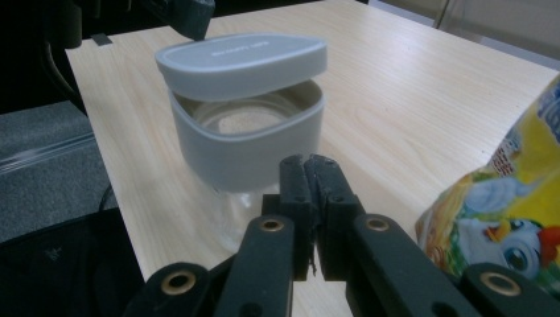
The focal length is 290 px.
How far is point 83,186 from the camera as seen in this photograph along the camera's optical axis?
1046mm

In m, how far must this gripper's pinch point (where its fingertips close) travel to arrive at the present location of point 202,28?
0.112

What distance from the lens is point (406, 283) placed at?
0.049 meters

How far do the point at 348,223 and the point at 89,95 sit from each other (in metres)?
0.358

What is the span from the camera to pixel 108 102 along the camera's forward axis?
318 millimetres

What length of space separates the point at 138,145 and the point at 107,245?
148mm

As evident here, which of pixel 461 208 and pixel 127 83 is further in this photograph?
pixel 127 83

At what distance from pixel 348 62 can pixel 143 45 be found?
1.003ft

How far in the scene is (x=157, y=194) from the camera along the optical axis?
228mm

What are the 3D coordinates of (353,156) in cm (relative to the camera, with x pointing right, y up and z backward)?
(6.9, 0.2, -26.7)

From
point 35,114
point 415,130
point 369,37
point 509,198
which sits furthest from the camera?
point 35,114

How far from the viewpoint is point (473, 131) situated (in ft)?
0.999

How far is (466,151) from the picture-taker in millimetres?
281

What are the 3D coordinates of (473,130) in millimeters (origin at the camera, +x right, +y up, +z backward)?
(209, 30, -307)

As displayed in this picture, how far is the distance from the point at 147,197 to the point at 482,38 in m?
1.338

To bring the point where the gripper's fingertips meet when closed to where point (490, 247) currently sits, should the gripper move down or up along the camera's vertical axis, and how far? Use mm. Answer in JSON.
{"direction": "down", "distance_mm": 34}

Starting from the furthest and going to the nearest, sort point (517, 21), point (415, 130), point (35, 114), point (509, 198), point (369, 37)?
point (35, 114) > point (517, 21) > point (369, 37) > point (415, 130) > point (509, 198)

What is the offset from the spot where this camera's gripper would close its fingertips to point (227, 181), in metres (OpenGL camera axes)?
(-0.034, -0.005, -0.028)

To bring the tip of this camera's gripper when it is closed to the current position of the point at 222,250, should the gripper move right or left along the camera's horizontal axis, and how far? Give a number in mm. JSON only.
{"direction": "left", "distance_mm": 48}

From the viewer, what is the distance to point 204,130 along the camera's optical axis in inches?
5.03

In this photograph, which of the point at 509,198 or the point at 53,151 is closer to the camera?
the point at 509,198

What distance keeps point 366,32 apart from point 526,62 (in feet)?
0.811

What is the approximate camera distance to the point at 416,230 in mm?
204

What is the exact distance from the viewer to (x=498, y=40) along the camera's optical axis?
1.058 metres

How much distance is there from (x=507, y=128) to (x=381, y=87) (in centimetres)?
14.3

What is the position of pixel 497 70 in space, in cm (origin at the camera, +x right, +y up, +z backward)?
(31.6, 12.7, -41.4)

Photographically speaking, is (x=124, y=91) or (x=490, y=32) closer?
(x=124, y=91)
